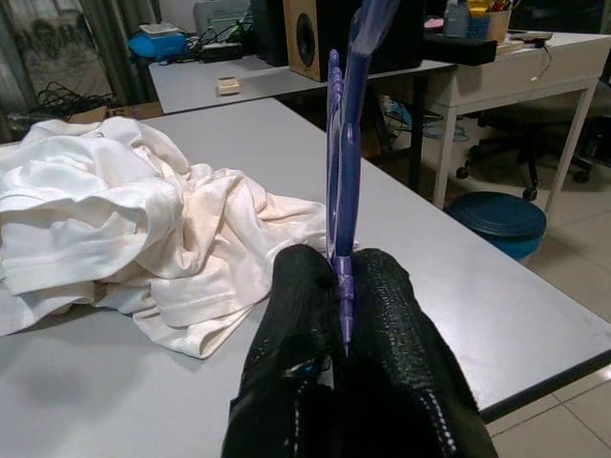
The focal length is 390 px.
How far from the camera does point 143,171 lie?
321mm

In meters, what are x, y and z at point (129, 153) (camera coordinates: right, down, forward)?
(-0.144, -0.061, 0.318)

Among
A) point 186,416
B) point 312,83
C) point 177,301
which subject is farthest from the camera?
point 312,83

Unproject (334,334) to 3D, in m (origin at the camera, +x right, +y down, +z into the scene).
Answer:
(0.005, 0.018, 0.066)

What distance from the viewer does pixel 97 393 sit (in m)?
0.219

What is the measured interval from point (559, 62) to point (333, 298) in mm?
1238

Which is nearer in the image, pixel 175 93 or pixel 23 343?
pixel 23 343

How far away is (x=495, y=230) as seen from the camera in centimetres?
98.8

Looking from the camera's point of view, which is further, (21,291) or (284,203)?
(284,203)

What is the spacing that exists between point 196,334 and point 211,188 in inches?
4.41

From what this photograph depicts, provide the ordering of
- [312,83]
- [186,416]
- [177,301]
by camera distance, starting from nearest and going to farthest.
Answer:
1. [186,416]
2. [177,301]
3. [312,83]

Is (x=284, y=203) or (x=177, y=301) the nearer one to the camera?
(x=177, y=301)

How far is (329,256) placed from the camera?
9.5 cm

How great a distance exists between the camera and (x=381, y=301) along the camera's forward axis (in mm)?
70

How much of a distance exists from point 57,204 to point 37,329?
0.089 m

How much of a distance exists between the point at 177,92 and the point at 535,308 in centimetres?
88.8

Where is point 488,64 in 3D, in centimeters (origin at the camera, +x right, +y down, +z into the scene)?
(45.0, -40.0, 95.0)

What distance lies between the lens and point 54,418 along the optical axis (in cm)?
20.8

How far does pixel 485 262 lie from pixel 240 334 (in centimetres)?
19.6

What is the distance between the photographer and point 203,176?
390 mm

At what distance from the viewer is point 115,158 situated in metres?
0.310

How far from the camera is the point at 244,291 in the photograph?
10.49 inches

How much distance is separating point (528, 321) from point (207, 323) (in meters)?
0.205
